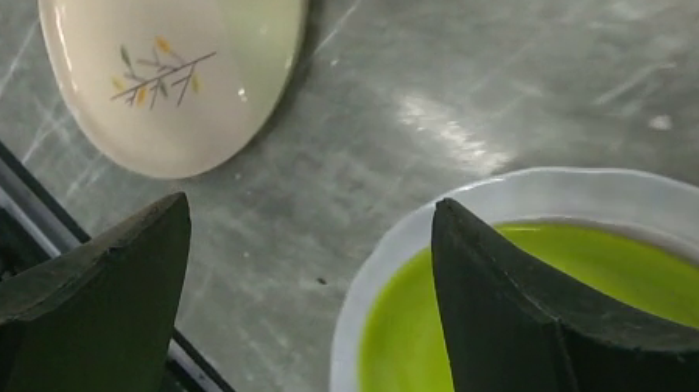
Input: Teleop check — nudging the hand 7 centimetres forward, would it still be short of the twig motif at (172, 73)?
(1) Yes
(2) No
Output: 1
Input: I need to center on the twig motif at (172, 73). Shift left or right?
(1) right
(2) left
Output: 2
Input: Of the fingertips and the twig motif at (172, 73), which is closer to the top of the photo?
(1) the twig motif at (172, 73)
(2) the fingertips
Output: 1
